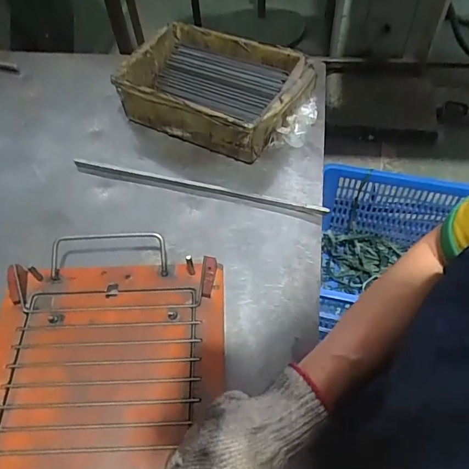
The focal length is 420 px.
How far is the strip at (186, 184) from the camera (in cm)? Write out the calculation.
Endpoints: (74, 164), (329, 212)
Real size ~ 35.6 cm
Size in pixels = sqrt((329 - 74)**2 + (212 - 164)**2) = 259 px
Distance = focal length * real size / size in pixels = 420 * 35.6 / 259 = 57.7 cm
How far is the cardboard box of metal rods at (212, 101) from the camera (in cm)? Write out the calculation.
Endpoints: (131, 55), (291, 113)
Real size ~ 26.2 cm
Size in pixels = sqrt((291 - 131)**2 + (113 - 55)**2) = 170 px
Distance = focal length * real size / size in pixels = 420 * 26.2 / 170 = 64.7 cm
